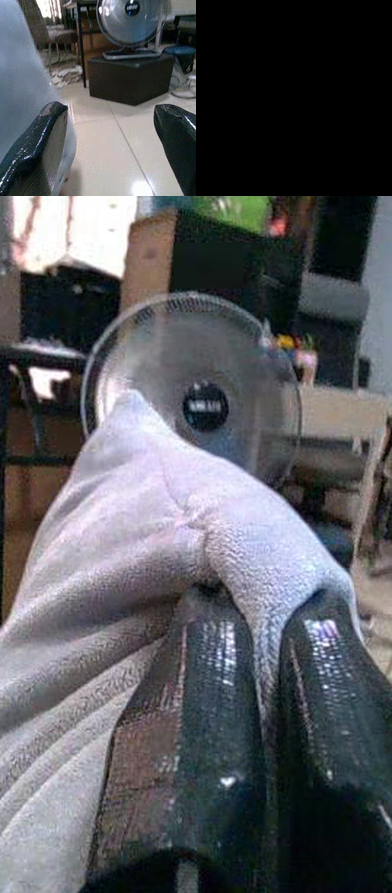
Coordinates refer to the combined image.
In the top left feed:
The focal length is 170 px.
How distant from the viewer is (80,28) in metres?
1.156

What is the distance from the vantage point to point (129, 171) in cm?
69.8

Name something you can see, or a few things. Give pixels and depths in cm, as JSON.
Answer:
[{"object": "fan", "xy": [131, 18], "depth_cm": 97.6}]

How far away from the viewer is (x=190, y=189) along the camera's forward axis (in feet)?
0.232

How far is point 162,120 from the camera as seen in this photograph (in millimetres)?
91

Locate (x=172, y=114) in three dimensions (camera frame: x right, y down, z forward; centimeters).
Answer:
(3.7, 0.8, 8.1)

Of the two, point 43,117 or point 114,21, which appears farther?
point 114,21

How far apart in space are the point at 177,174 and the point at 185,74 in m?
1.335

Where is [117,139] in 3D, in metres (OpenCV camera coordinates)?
(0.097, 0.213, 0.845)

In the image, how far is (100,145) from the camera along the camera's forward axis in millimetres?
821

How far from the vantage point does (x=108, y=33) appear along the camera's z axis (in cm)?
101.4

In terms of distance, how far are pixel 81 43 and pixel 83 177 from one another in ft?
2.925

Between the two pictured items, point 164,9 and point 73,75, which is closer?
point 164,9

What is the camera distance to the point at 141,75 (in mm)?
979

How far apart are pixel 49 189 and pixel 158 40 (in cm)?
131.9

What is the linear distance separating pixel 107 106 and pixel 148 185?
541 mm

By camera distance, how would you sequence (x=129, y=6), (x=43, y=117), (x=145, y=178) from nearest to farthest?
(x=43, y=117), (x=145, y=178), (x=129, y=6)

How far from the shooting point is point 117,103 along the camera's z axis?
3.660 ft
